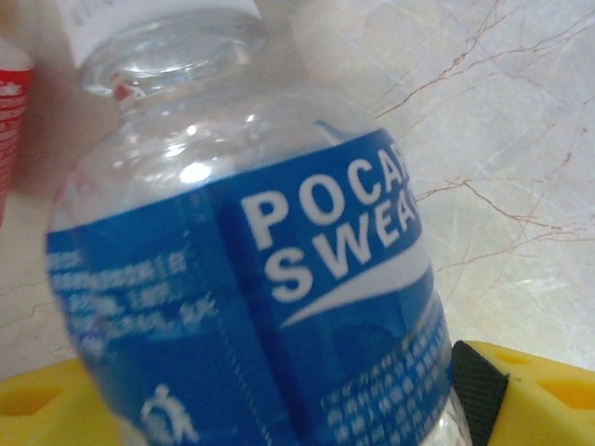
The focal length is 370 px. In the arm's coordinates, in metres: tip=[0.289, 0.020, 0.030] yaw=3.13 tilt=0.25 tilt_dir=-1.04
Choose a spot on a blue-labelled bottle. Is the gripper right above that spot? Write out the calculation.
Blue-labelled bottle: pixel (240, 269)
Spot straight below the gripper: (306, 323)
Error right in the picture ≈ -0.004 m
Error up in the picture ≈ 0.038 m
Picture right, in the arm's axes = (cos(yaw), sin(yaw)) = (cos(3.13), sin(3.13)) = (-1.000, 0.012)
Picture up, in the arm's axes = (-sin(yaw), cos(yaw)) = (-0.012, -1.000)
Move = error right × picture right + error up × picture up = -0.004 × (-1.000, 0.012) + 0.038 × (-0.012, -1.000) = (0.004, -0.038) m
New position = tip + move = (0.289, 0.020) + (0.004, -0.038) = (0.293, -0.018) m
Length of the move = √(0.004² + (-0.038)²) = 0.038 m
Lined up (within 0.02 m)? 0.038 ≥ 0.02, so no
